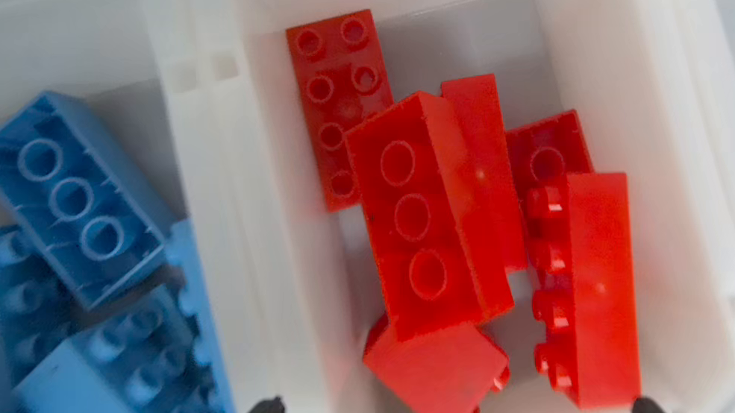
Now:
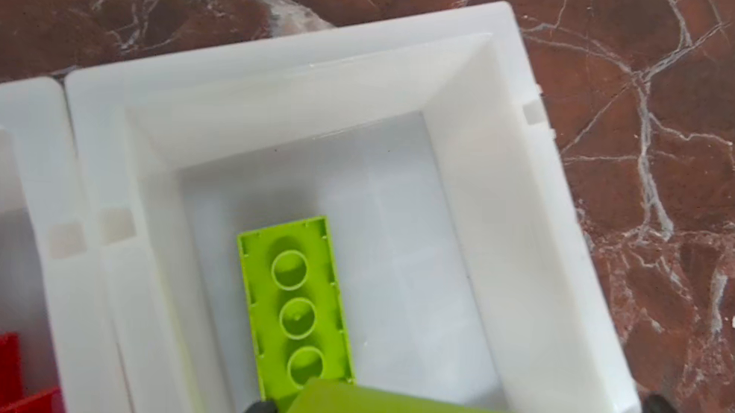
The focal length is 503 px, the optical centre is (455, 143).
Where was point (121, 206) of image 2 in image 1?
out of view
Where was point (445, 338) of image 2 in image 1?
out of view
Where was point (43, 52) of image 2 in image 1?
out of view
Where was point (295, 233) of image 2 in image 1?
hidden
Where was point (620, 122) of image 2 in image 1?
out of view
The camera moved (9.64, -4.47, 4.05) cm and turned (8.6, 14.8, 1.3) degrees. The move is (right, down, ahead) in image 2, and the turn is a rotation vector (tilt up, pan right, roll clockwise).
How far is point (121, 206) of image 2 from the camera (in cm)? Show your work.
Same point in image 1: out of view, so can't triangulate
Depth ≈ 11.2 cm
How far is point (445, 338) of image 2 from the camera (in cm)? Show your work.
Same point in image 1: out of view, so can't triangulate
Depth ≈ 20.7 cm
